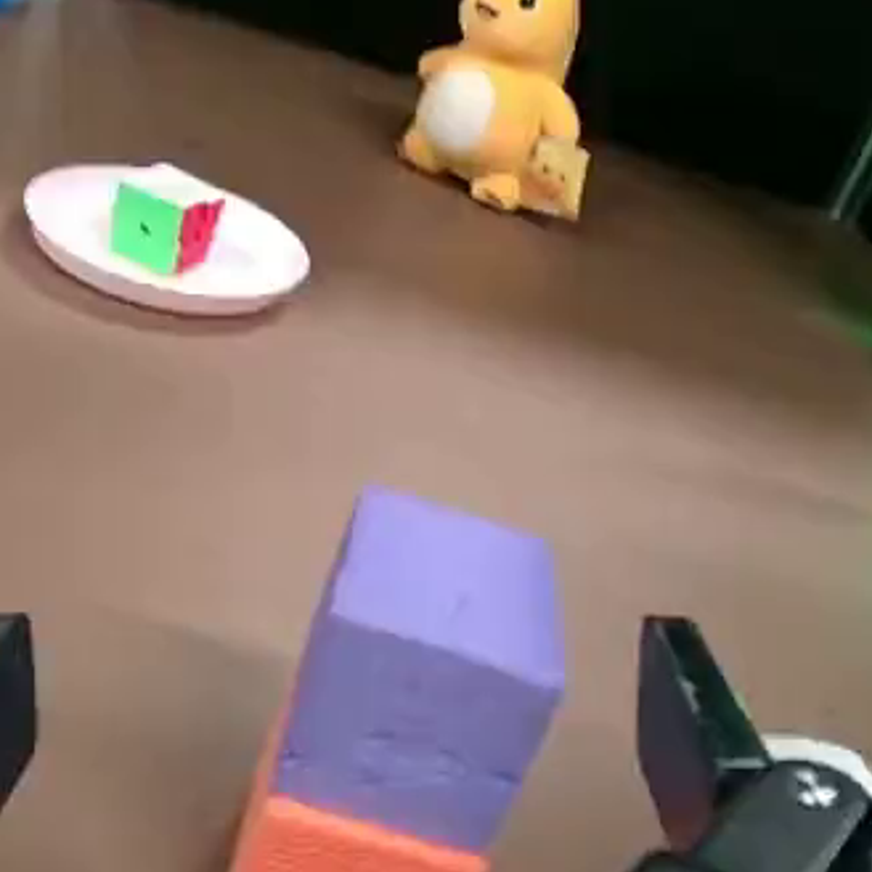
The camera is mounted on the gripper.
In the gripper's forward direction, the gap from the tips to the orange block at column 308, row 865 measures 96 mm.
To center the orange block at column 308, row 865 on the tool axis, the gripper moves 17 mm to the left and 110 mm down.
For the tool tip to get to the purple block at column 433, row 666, move it 15 mm to the right, 48 mm down and 83 mm forward.
